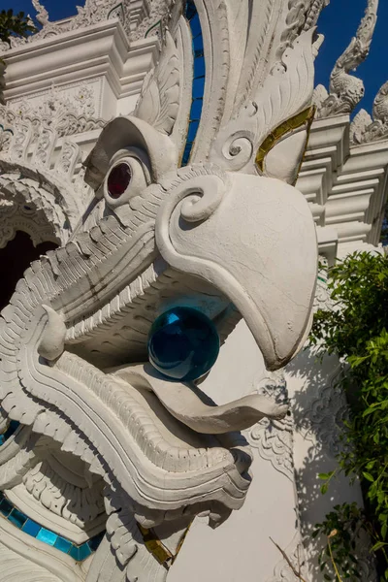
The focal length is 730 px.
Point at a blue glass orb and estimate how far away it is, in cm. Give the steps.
Position in the image: (183, 343)
Edge pixels: (182, 307), (184, 381)
Size in the image = √((184 − 182)² + (381 − 307)²) = 74 px
Actual size ≈ 20.0 cm
Depth = focal length × actual size / size in the image = 730 × 20.0 / 74 = 197.3 cm
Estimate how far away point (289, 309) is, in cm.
171.4
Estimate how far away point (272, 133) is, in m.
1.944
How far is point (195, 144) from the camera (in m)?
2.134
